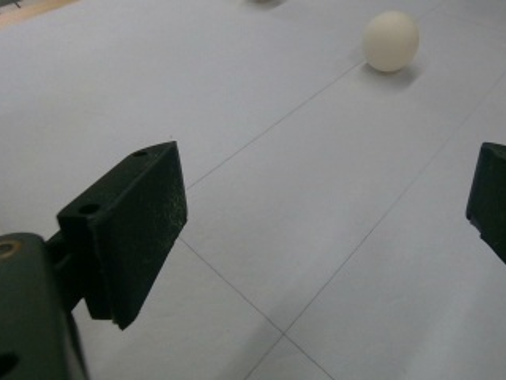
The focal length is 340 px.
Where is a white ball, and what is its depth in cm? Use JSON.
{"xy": [392, 41], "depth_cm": 22.9}
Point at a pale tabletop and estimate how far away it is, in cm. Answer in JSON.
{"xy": [231, 102], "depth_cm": 23.4}
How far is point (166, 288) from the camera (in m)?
0.147
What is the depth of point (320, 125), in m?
0.216
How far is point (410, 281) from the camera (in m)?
0.148
